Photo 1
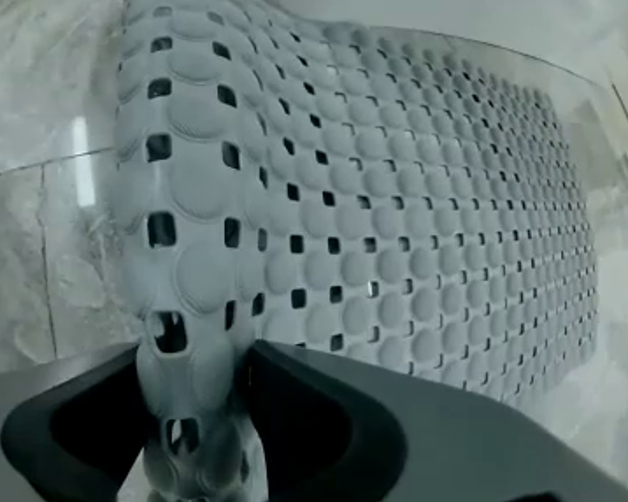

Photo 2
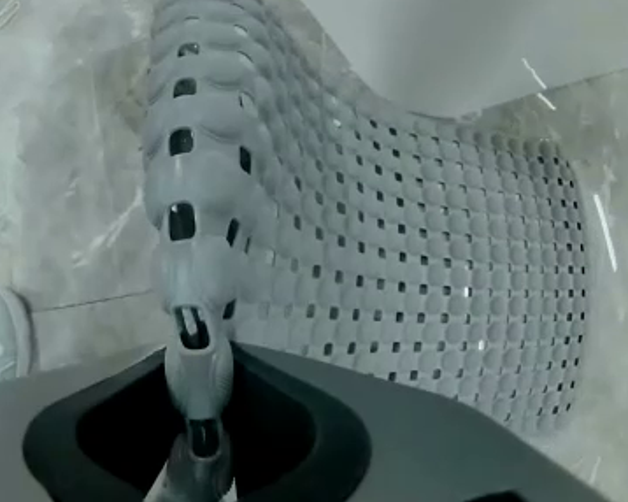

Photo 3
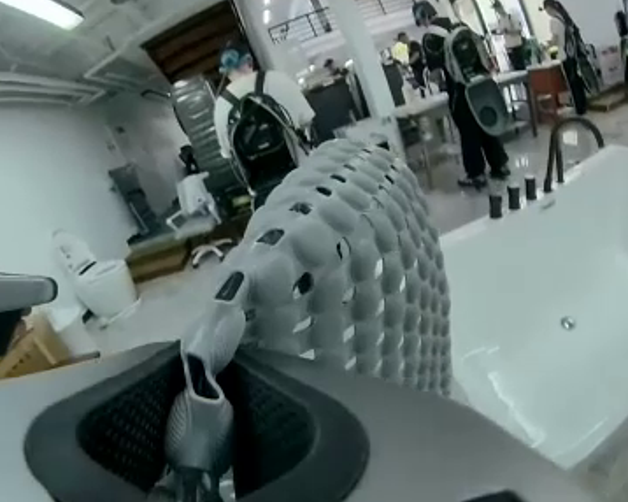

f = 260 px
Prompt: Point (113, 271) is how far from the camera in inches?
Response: 80.5 in.

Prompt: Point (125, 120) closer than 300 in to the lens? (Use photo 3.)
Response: yes

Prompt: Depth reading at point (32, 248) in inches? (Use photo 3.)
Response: Point (32, 248) sits about 59.5 in away.

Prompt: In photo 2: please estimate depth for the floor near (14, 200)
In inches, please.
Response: Approximately 9.3 in.

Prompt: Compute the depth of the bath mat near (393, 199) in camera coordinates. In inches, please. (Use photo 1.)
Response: Its depth is about 6.9 in.

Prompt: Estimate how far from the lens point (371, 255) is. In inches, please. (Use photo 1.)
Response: Looks like 6.5 in.

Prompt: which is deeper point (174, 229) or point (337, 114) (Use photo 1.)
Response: Point (337, 114) is deeper.

